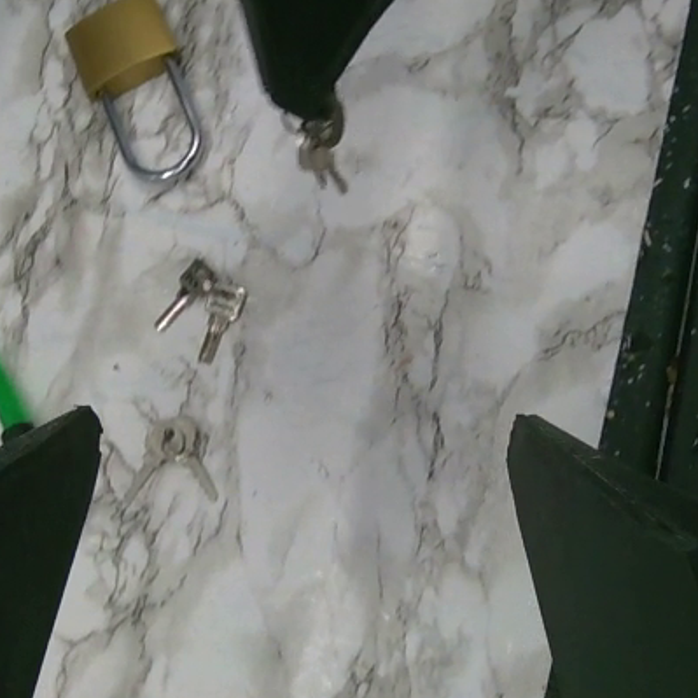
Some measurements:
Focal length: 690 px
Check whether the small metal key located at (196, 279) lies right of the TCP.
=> no
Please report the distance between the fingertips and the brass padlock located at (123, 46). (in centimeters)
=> ~30.6cm
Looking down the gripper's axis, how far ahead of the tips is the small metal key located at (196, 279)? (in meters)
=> ~0.168m
